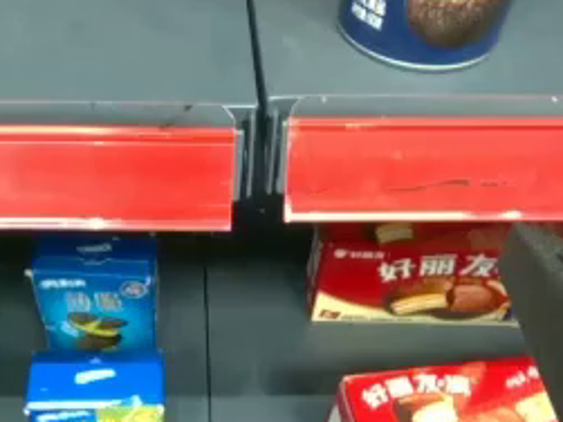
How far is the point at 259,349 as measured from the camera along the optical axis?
0.701 metres

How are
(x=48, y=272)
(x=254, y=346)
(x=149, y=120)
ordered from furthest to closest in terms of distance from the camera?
1. (x=254, y=346)
2. (x=48, y=272)
3. (x=149, y=120)

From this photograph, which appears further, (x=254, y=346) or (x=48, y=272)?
(x=254, y=346)

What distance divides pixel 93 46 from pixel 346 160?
11.5 cm

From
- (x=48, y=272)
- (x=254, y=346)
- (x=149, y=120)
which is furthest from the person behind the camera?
(x=254, y=346)

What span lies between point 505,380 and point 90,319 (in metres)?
0.334

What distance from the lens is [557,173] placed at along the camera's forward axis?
312 millimetres

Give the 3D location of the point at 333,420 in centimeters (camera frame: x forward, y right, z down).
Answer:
(59.3, 4.0, 16.9)

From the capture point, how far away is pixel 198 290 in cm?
73.8

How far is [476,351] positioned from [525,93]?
0.460 m

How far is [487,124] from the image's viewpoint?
0.987ft

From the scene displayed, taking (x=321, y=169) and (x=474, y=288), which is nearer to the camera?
(x=321, y=169)

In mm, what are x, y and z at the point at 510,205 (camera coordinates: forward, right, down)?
(313, 90, -1)

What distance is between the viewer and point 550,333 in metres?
0.116

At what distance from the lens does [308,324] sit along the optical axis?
0.725 metres

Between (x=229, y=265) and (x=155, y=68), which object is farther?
(x=229, y=265)

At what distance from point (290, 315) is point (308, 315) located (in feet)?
0.058

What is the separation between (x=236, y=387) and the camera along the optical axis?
67.1 cm

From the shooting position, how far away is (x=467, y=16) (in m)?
0.298

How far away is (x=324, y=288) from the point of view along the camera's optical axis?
2.290 feet

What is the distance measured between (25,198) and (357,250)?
416mm

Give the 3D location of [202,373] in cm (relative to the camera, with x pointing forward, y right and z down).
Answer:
(67.8, -7.4, 15.3)

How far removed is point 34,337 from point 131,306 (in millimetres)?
126
